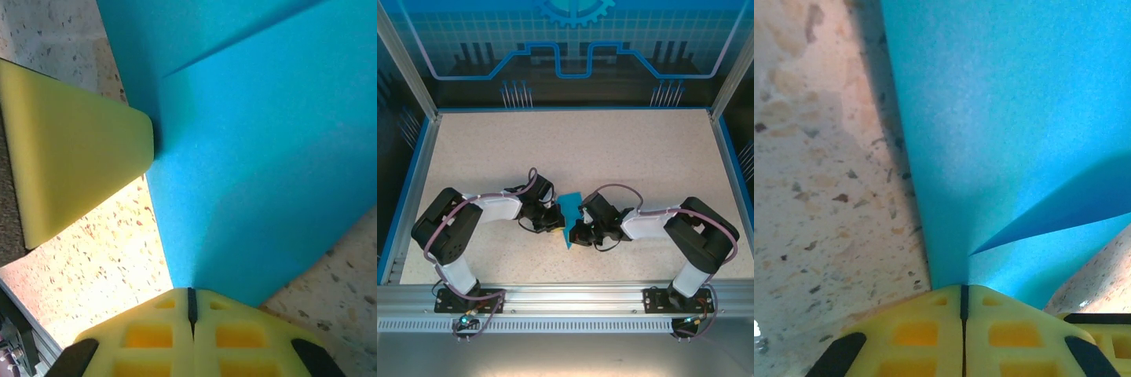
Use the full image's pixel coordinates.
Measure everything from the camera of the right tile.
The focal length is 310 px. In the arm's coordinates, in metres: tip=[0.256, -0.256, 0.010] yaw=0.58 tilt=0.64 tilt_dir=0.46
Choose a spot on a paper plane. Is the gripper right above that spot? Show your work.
Paper plane: pixel (1023, 110)
Going straight down, the gripper lands at: (960, 295)
Error right in the picture ≈ 0.020 m
Error up in the picture ≈ 0.055 m
Picture right, in the arm's axes = (cos(yaw), sin(yaw)) = (cos(0.58), sin(0.58)) = (0.836, 0.548)
Picture up, in the arm's axes = (-sin(yaw), cos(yaw)) = (-0.548, 0.836)
Move = error right · picture right + error up · picture up = 0.020 · (0.836, 0.548) + 0.055 · (-0.548, 0.836) = (-0.013, 0.057) m
Goal = tip + move = (0.256, -0.256) + (-0.013, 0.057) = (0.243, -0.199) m
Length of the move = √((-0.013)² + 0.057²) = 0.058 m
Lined up (within 0.02 m)? 0.058 ≥ 0.02, so no
